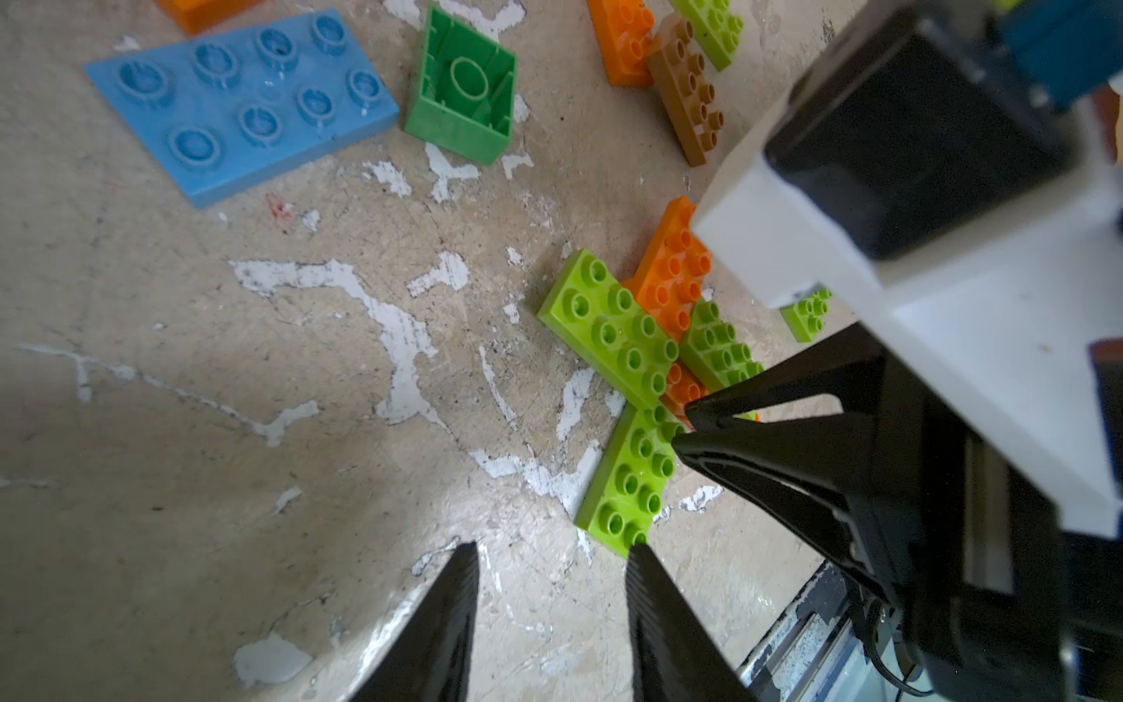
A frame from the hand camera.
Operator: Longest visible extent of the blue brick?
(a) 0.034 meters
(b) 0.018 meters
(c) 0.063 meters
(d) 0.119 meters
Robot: c
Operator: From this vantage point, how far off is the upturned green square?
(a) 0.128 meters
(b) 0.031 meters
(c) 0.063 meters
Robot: a
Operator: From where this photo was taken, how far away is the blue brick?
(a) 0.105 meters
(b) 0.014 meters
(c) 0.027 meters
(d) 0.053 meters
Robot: a
